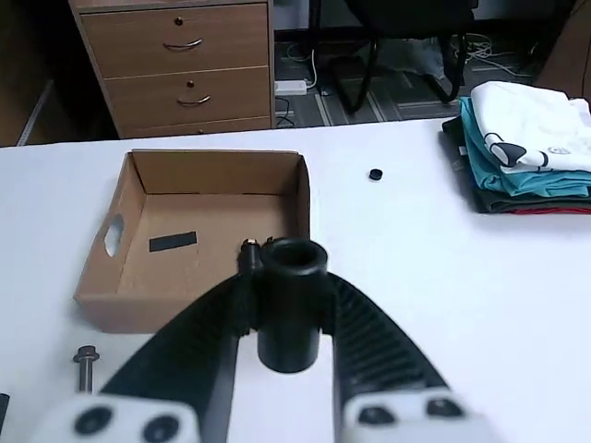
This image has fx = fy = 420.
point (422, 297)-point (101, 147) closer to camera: Point (422, 297).
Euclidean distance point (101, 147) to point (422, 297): 0.46m.
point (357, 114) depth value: 2.39m.
